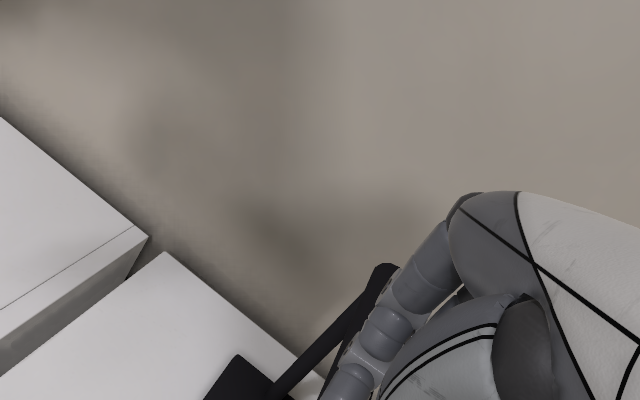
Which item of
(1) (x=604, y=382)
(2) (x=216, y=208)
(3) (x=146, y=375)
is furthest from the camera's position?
(2) (x=216, y=208)

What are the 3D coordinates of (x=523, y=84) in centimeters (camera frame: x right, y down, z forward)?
(14.0, -7.9, 32.8)

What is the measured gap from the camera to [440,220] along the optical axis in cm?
38.3

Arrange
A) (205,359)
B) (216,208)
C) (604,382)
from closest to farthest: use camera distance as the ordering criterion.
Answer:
(604,382) < (205,359) < (216,208)

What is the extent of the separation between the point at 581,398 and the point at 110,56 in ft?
1.476

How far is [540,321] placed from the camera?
79 mm

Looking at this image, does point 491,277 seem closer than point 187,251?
Yes

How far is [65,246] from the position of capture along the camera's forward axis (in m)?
0.404

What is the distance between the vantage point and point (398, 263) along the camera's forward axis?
0.410 meters

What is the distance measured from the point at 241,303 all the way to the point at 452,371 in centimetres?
42.0

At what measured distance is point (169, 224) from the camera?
0.475 m

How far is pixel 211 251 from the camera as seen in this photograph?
471mm

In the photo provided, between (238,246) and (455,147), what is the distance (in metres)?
0.222

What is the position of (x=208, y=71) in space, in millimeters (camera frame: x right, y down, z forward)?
(-93, -108, 399)

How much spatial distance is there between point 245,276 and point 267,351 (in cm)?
7.4

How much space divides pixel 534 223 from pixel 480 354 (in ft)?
0.102

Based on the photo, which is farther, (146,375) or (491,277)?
(146,375)

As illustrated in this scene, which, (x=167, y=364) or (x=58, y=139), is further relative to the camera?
(x=58, y=139)

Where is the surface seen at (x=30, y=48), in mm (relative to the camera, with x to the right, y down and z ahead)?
(-272, -142, 449)

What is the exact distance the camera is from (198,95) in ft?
1.347

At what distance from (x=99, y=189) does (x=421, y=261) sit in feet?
1.388

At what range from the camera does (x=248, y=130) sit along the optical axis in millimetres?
408

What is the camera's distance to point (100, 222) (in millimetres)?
443
